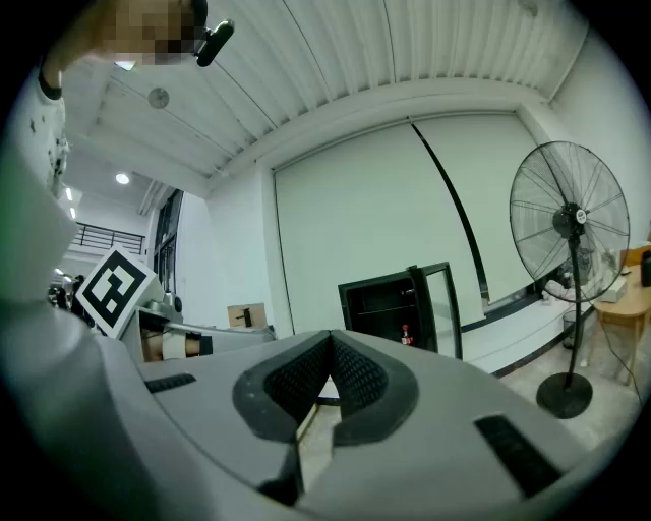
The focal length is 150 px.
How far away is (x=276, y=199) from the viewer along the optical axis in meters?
1.77

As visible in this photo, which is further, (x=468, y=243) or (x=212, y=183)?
(x=212, y=183)

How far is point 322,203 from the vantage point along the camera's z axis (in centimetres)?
151.5

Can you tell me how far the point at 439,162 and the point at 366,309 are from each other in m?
1.51

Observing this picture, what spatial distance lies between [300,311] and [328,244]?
0.70 meters

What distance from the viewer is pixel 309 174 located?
5.388 ft

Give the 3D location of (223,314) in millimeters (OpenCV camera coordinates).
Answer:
(-1273, 693, 1584)

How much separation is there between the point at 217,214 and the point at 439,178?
2.75 m

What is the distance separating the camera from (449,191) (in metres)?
1.09

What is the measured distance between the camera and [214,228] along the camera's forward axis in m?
1.89

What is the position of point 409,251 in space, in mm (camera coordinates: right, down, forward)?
(657, -48, 1165)

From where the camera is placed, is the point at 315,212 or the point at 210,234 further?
the point at 210,234

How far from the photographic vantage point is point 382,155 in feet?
4.45

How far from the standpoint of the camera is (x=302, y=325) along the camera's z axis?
1416 mm

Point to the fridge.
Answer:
(392,304)

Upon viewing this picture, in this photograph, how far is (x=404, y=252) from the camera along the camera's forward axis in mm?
1178

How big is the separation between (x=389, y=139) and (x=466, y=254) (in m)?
1.38

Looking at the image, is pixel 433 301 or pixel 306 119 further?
pixel 306 119
